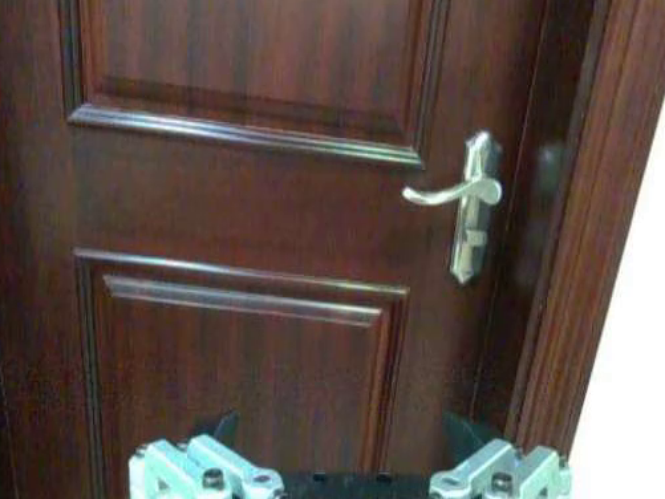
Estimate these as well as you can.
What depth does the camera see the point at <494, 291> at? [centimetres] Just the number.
54.6
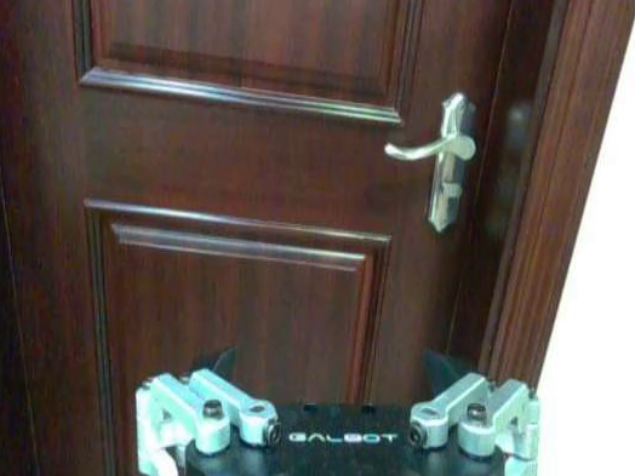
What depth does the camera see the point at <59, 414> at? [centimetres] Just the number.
63.0
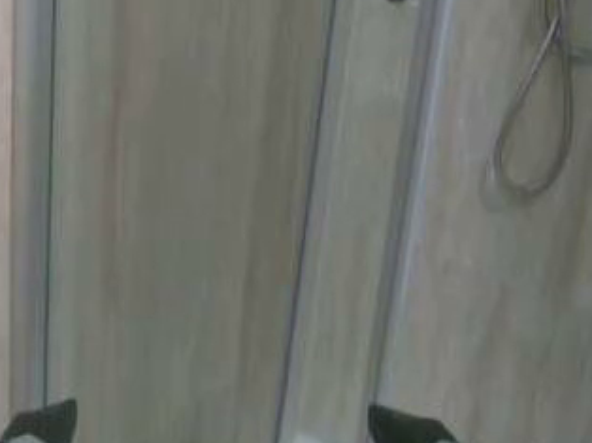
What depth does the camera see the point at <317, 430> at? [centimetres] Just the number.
134.4
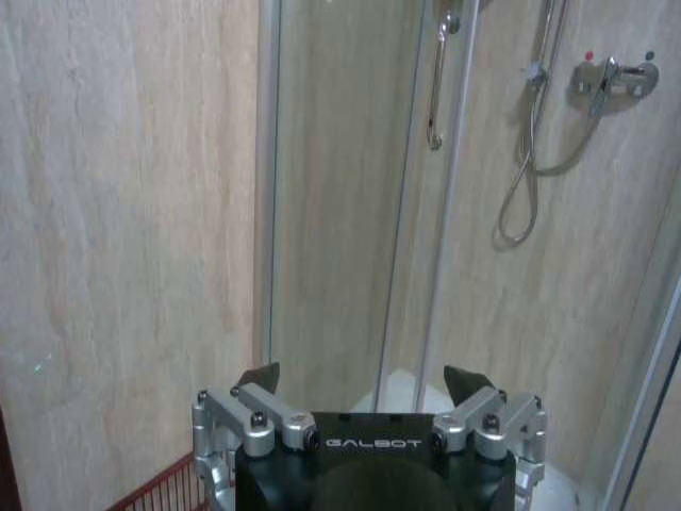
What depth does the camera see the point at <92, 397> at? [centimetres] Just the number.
62.9
